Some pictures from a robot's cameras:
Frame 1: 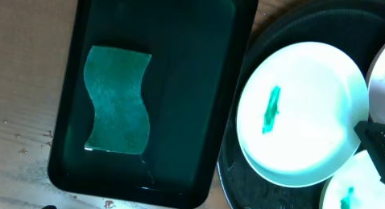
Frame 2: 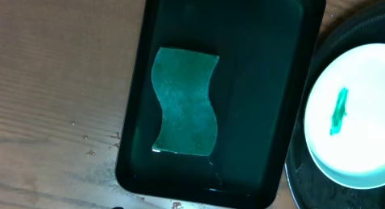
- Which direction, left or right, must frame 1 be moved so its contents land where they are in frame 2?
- right
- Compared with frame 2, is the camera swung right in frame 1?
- yes
